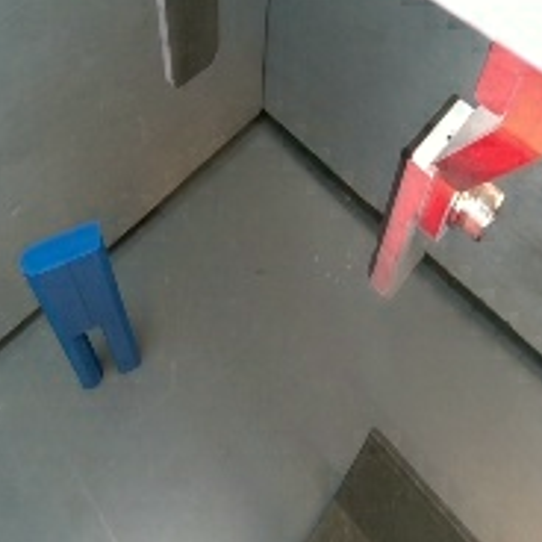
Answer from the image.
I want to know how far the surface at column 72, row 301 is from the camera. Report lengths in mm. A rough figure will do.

The photo places the surface at column 72, row 301 at a depth of 243 mm.

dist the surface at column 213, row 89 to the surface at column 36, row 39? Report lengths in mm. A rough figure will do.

A straight line from the surface at column 213, row 89 to the surface at column 36, row 39 would be 137 mm long.

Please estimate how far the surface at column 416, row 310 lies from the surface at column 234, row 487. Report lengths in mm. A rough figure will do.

From the surface at column 416, row 310 to the surface at column 234, row 487 it is 158 mm.

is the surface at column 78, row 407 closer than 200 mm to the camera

no

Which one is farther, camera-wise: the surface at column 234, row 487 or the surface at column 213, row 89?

Between the surface at column 234, row 487 and the surface at column 213, row 89, the object deeper in the scene is the surface at column 213, row 89.

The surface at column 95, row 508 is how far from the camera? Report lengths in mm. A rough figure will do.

The range from the camera to the surface at column 95, row 508 is 271 mm.

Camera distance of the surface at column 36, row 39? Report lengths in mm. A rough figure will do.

The estimated depth of the surface at column 36, row 39 from the camera is 304 mm.

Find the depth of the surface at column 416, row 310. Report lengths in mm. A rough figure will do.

The estimated depth of the surface at column 416, row 310 from the camera is 336 mm.

